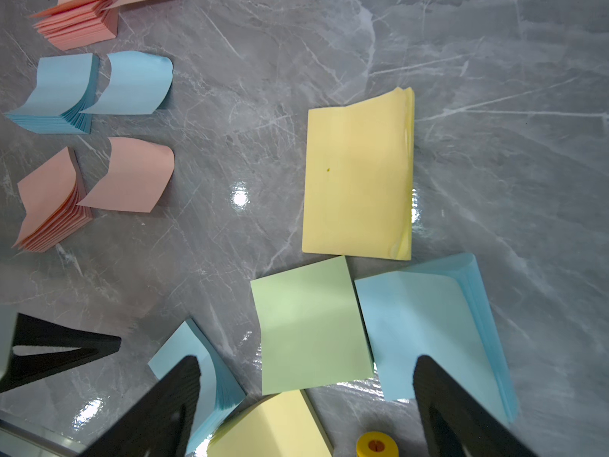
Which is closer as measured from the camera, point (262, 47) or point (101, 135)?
point (262, 47)

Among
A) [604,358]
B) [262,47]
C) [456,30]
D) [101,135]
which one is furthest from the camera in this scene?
[101,135]

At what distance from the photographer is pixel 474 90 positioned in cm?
17.5

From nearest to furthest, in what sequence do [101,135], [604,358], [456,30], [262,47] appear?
[604,358], [456,30], [262,47], [101,135]

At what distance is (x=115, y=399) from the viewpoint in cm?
24.4

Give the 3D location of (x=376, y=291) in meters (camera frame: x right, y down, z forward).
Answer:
(0.049, 0.040, 0.175)

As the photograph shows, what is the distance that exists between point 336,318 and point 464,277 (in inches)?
3.40

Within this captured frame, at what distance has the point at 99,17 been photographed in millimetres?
246

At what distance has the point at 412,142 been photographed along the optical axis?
0.16 m

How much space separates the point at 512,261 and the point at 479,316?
0.06m

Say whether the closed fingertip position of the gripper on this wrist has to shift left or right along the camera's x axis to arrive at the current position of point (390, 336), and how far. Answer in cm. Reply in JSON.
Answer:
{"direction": "right", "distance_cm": 5.6}

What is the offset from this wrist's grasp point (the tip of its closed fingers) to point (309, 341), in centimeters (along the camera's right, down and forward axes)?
(0.2, 2.5, 8.6)

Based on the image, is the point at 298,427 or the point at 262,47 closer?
the point at 298,427

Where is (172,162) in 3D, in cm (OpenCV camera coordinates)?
(-12.2, -5.7, 23.6)

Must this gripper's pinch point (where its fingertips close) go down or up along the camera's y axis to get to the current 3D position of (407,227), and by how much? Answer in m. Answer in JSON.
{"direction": "up", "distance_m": 0.050}

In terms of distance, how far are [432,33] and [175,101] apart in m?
0.22

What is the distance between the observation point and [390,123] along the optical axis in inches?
6.50

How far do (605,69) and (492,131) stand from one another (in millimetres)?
71

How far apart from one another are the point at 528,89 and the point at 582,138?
1.70 inches

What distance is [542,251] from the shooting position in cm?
16.2

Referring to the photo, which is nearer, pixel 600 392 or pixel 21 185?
pixel 600 392

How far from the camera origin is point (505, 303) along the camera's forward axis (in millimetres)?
166

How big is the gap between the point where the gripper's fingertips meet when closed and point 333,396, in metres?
0.12

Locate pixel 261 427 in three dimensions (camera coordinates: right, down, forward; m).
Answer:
(-0.032, 0.137, 0.192)

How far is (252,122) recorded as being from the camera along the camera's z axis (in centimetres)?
21.8

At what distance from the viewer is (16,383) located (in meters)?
0.18

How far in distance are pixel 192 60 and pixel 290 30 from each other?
0.317 ft
